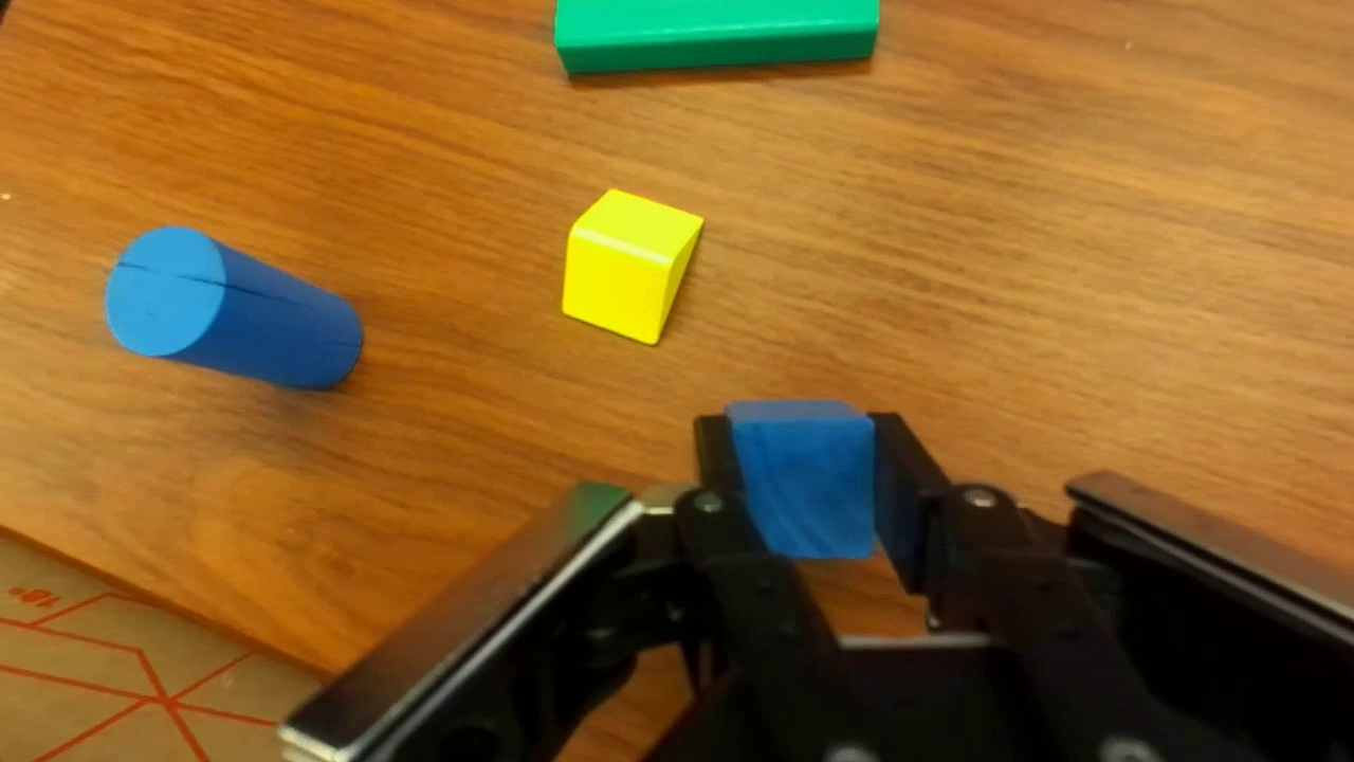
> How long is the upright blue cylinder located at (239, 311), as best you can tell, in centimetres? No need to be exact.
6
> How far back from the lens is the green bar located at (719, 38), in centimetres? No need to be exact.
21
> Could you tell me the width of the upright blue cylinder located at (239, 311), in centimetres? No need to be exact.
3
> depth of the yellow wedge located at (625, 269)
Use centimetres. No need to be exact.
20
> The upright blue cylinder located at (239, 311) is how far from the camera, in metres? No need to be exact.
0.18
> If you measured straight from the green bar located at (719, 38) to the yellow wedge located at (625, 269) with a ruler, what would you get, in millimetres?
71
